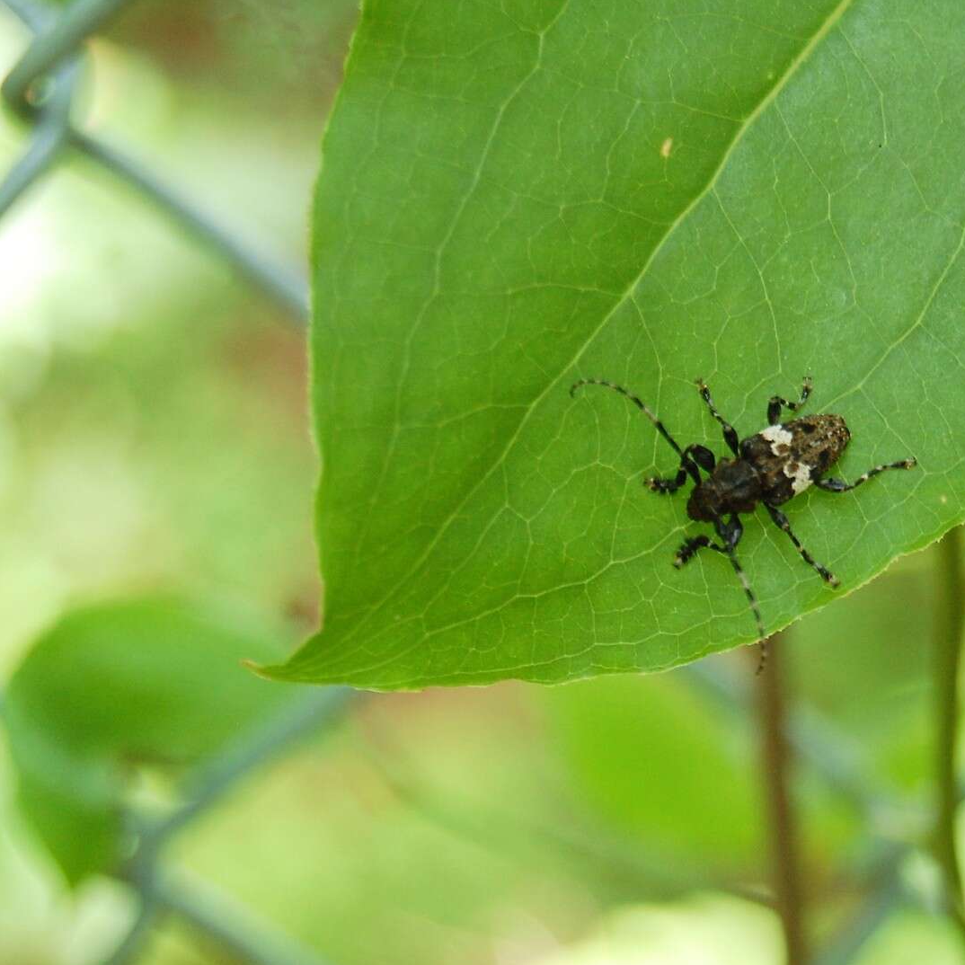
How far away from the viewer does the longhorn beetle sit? 8.7 centimeters
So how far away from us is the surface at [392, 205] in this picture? 7.3 centimeters
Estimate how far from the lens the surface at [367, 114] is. 7.3 centimeters
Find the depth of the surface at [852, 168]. 7.9 centimeters
